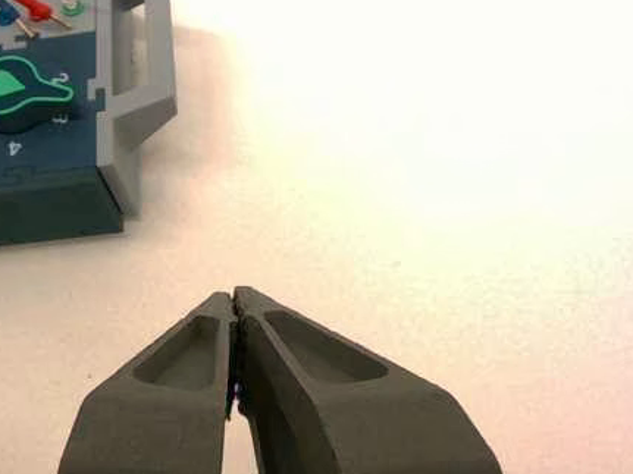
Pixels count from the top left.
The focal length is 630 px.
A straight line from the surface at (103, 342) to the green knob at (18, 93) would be 16.4 cm long.
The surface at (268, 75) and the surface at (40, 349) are 25.6 cm apart.
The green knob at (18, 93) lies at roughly 32.8 cm from the camera.
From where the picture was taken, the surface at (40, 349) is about 38.0 cm away.
